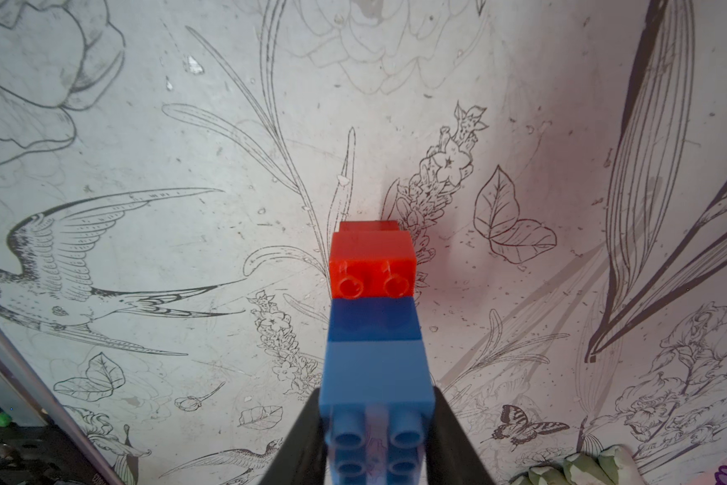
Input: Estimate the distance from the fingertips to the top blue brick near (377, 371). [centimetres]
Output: 1.7
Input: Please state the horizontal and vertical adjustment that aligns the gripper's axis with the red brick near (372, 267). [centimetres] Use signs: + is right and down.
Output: -0.2, -3.5
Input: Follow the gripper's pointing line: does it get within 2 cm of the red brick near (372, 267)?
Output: No.
